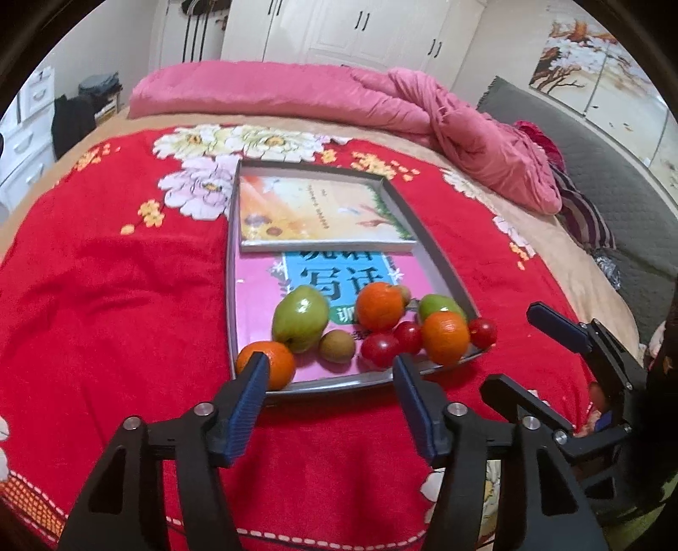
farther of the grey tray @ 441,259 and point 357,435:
The grey tray @ 441,259.
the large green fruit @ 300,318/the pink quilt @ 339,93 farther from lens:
The pink quilt.
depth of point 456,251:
34 cm.
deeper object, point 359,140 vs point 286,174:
Point 359,140.
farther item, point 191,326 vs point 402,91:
Point 402,91.
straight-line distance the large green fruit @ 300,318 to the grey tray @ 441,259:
19 cm.
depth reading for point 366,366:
20 cm.
